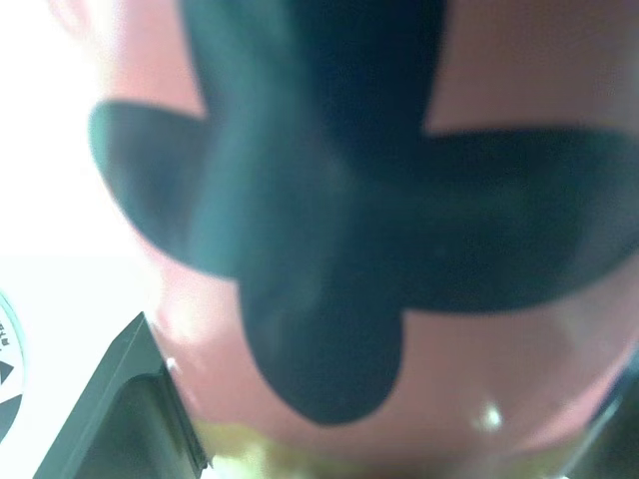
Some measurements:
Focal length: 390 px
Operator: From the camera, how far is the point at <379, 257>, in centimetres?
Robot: 6.5 centimetres
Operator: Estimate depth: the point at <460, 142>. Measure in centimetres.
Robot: 5.9 centimetres
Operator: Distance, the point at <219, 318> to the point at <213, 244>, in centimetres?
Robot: 1.4 centimetres
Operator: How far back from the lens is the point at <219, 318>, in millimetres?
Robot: 72 millimetres
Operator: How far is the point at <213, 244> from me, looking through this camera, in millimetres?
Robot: 69 millimetres
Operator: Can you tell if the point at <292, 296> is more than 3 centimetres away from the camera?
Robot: Yep
